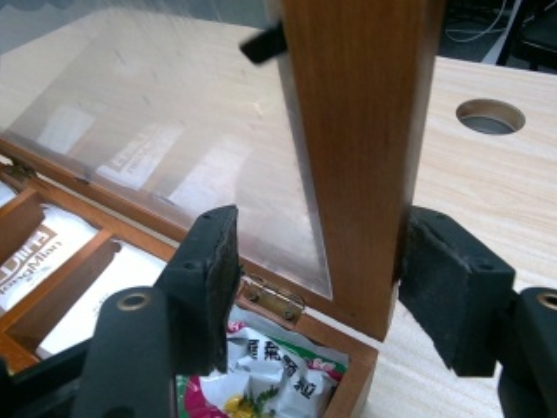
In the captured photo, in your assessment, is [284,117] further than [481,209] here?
No

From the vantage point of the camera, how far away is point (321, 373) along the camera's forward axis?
0.131 metres

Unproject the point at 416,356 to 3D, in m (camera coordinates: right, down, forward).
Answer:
(0.065, 0.069, 0.175)

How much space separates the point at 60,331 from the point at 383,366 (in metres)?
0.141

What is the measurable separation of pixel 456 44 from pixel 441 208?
1.660 meters

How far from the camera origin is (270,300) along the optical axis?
14.4cm

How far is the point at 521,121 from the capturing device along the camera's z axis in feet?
0.941

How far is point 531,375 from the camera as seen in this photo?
62 millimetres

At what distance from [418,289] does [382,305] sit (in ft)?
0.041

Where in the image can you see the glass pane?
(145, 131)

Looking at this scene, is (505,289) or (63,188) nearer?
(505,289)

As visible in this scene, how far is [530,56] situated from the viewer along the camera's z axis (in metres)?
0.825

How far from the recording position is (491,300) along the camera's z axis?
0.070 m

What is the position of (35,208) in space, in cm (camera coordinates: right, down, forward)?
(-13.0, 0.0, 20.5)

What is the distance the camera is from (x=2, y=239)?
7.67 inches

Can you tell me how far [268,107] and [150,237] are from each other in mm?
120

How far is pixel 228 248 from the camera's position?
86 mm

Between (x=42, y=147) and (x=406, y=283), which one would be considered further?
(x=42, y=147)
